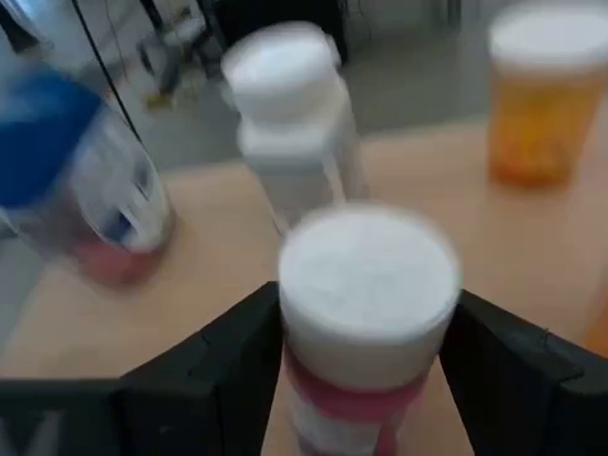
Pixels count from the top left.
<question>closer to camera: pixel 108,196 or pixel 57,20?</question>
<answer>Pixel 108,196 is closer.</answer>
<question>Where along the depth axis is pixel 599,198, counting from the camera? I need it in mm.</question>
<answer>171 mm.</answer>
<question>What's the camera's distance to pixel 531,134? I need it in mm.</question>
<answer>I'd estimate 161 mm.</answer>
<question>In this photo, does pixel 240,352 lie less than 160 mm from the point the shot was taken from? Return a boolean.</question>
<answer>true</answer>
